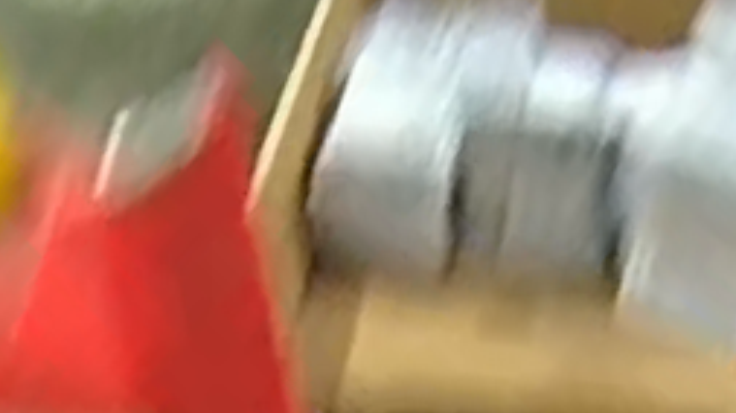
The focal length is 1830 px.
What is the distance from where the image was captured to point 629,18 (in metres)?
0.847

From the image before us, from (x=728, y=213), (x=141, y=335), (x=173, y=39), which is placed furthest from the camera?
(x=173, y=39)

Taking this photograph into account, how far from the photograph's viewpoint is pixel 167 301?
35.2 centimetres

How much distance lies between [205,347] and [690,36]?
528 mm

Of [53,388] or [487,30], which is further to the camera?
[487,30]

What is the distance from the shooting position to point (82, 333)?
0.350 m

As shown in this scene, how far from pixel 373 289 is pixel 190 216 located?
1.276ft

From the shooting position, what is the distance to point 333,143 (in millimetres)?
747

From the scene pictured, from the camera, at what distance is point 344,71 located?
0.810 m

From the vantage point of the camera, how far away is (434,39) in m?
0.802

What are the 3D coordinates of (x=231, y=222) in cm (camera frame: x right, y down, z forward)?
(-2.7, 0.3, 35.6)

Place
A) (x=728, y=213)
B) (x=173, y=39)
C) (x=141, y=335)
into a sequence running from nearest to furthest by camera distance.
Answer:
(x=141, y=335), (x=728, y=213), (x=173, y=39)

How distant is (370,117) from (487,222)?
6.7 centimetres

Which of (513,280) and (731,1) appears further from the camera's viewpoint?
(731,1)

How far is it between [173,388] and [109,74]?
0.880m

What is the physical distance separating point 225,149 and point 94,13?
2.918 feet

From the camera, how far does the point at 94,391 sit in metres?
0.352

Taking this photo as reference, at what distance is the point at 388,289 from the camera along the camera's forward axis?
2.412 feet

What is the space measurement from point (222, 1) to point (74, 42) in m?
0.112

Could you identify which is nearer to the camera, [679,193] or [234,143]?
[234,143]

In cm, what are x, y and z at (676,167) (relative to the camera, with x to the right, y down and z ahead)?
(11.5, -1.5, 69.3)

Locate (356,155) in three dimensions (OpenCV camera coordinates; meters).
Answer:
(-0.005, -0.020, 0.738)

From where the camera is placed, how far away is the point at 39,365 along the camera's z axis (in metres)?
0.353
